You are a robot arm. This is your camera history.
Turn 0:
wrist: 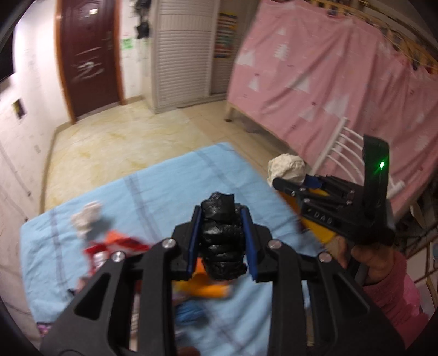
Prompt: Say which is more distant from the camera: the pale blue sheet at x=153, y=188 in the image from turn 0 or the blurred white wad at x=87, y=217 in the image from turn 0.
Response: The pale blue sheet is deeper.

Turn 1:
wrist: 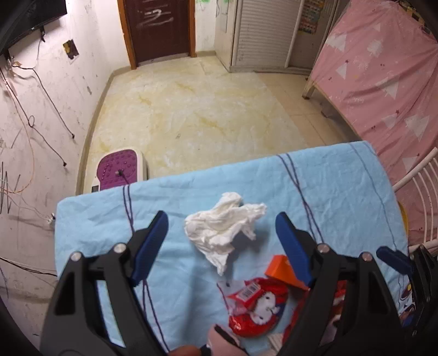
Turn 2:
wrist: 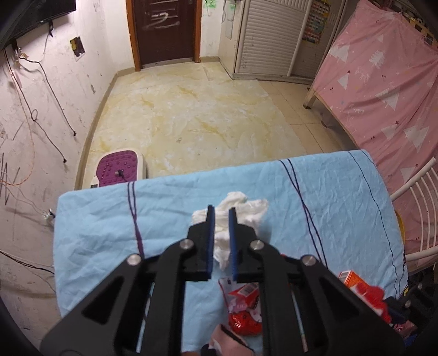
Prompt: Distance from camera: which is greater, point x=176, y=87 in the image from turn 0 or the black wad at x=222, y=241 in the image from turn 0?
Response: Point x=176, y=87 in the image from turn 0, I'd say.

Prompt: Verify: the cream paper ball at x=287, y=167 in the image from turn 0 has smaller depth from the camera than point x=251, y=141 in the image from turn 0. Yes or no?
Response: Yes.

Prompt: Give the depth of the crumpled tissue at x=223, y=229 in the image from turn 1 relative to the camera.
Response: The depth is 0.15 metres.

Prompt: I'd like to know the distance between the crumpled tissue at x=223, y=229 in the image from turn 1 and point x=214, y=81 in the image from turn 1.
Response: Close to 1.75 metres.

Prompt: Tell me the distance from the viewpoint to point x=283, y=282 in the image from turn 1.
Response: Looks like 0.13 metres.

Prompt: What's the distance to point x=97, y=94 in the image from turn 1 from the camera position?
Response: 1.26 metres.

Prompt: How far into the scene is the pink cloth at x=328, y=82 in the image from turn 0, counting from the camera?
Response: 0.94 metres, roughly.

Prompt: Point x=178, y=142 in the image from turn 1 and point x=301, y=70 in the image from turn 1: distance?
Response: Roughly 1.95 metres in a straight line.

